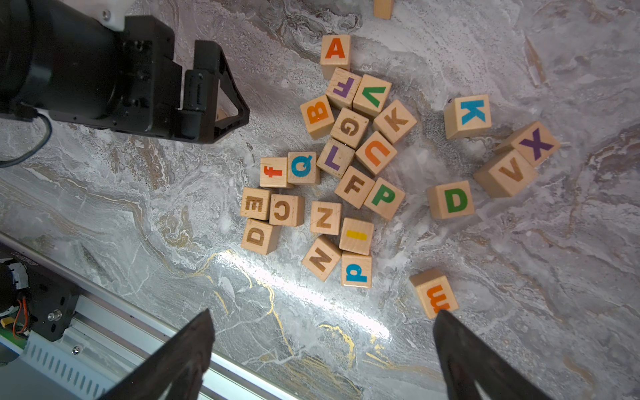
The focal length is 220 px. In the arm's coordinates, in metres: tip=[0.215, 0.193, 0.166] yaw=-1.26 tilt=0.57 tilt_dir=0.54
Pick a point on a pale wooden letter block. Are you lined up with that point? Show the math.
Pale wooden letter block: at (430, 282)
Spot straight below the gripper: (340, 264)
Error right in the image ~ 0.083 m
Error up in the image ~ -0.013 m
Image right, in the arm's axes = (cos(yaw), sin(yaw)) = (cos(-1.26), sin(-1.26)) = (0.306, -0.952)
Image up, in the arm's axes = (-sin(yaw), cos(yaw)) = (0.952, 0.306)
Move = error right * image right + error up * image up = 0.083 * (0.306, -0.952) + (-0.013) * (0.952, 0.306) = (0.013, -0.083) m
Target = tip + move = (0.215, 0.193) + (0.013, -0.083) = (0.228, 0.110) m
Distance to move = sqrt(0.013**2 + (-0.083)**2) = 0.084 m
Lined up (within 0.02 m)? 0.084 >= 0.02, so no
